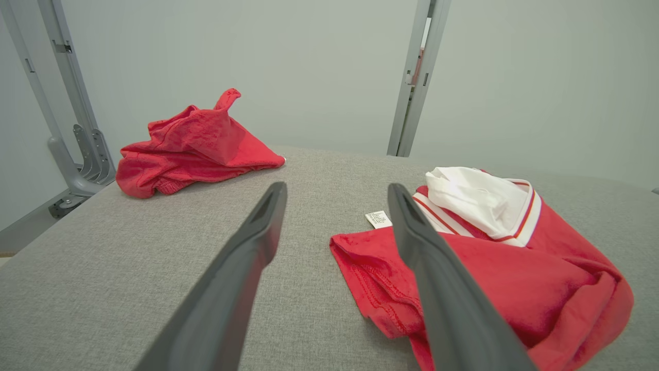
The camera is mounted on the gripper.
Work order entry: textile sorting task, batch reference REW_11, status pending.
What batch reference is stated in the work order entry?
REW_11
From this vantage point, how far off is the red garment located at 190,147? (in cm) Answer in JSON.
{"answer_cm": 31.0}
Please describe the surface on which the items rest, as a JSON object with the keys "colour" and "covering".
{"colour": "grey", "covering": "fabric"}
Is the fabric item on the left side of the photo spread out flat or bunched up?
The fabric item on the left is bunched up.
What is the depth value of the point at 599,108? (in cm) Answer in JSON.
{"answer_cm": 71.3}
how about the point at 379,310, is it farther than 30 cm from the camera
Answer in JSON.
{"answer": false}
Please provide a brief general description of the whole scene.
Two red cloth items lie apart from each other, one towards the back left and the other at the front right, the latter having white portions and a small white tag. Two dark gripper fingers extend into the view from below. Pale panels and metal frame parts stand in the background.
